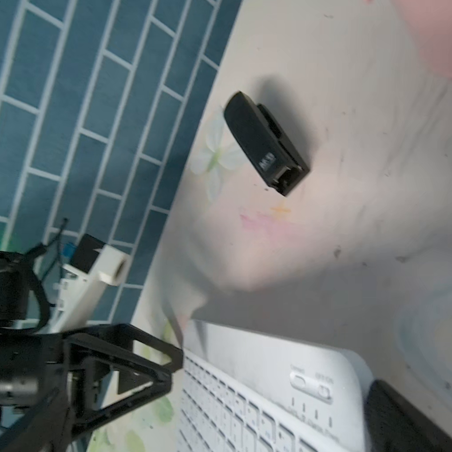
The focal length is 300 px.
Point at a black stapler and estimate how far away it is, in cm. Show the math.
Location: (264, 148)
Endpoints: (232, 96), (295, 187)
Span in pixels = √((295 − 232)² + (187 − 96)²) = 111 px
Physical span ≈ 10.0 cm
Distance = focal length × physical span / span in pixels = 300 × 10.0 / 111 = 27.0 cm
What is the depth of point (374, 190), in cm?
20.1
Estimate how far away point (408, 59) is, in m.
0.200
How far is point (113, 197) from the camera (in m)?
0.421
